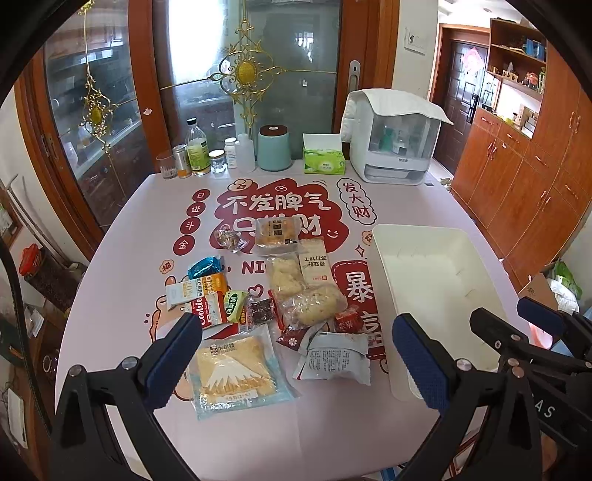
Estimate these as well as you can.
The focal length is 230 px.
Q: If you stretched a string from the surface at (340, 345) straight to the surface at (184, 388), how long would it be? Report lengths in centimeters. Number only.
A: 25.1
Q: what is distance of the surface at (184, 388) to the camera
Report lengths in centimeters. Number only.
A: 28.0
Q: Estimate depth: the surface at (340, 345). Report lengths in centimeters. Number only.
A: 28.7
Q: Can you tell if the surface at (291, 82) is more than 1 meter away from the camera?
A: No
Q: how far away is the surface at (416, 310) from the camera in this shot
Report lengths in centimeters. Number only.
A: 37.8
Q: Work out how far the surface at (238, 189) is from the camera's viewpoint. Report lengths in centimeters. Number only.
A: 63.4
